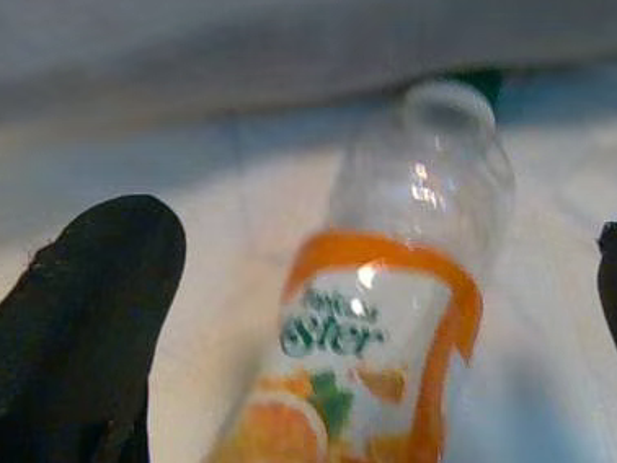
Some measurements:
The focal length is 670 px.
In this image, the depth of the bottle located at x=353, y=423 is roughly 15.2 centimeters.
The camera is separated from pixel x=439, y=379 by 16.4 centimeters.
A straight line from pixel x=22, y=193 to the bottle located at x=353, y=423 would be 16.3 centimeters long.
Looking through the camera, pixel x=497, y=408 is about 19.1 centimeters away.
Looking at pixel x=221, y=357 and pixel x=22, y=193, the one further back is pixel x=22, y=193.
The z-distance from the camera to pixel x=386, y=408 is 15.5 centimeters.
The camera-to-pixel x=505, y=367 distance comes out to 19.5 centimeters.
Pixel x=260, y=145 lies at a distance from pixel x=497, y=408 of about 11.6 centimeters.
